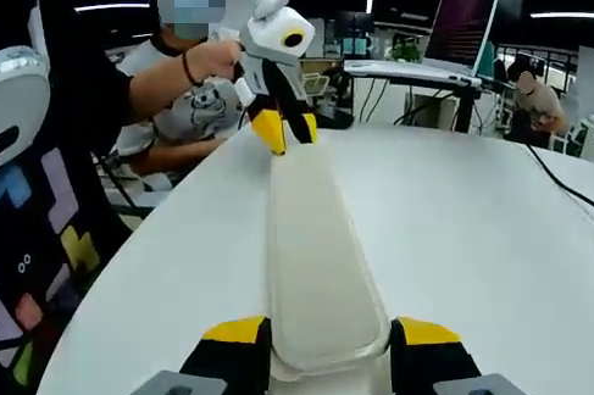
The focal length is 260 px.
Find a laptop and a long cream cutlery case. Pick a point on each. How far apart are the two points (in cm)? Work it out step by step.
Laptop: at (465, 24), depth ≈ 40.3 cm
Long cream cutlery case: at (316, 260), depth ≈ 14.0 cm
Difference across the image ≈ 51.4 cm
Depth difference = 40.3 − 14.0 = 26.3 cm
Straight-line distance = √(difference across the image² + depth difference²) = √(51.4² + 26.3²) = 57.7 cm
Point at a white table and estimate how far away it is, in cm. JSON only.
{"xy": [494, 266], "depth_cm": 17.6}
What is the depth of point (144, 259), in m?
0.170
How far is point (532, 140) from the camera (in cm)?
151.4
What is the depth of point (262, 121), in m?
0.251
